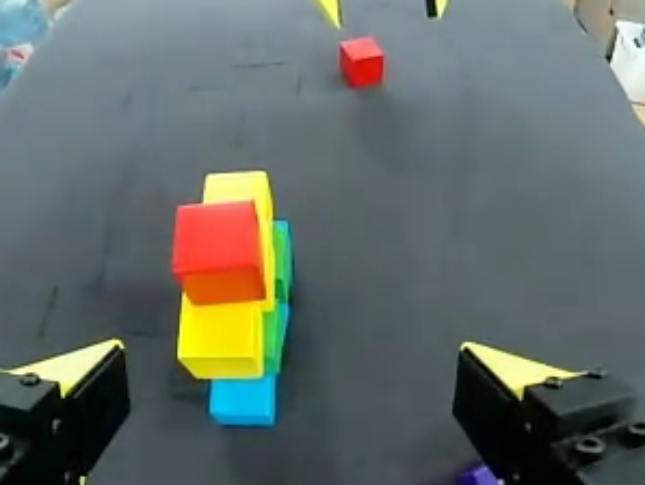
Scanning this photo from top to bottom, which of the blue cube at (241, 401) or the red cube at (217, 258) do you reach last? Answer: the blue cube
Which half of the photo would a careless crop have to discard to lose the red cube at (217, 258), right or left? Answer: left
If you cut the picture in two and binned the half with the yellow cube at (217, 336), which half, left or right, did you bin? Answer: left
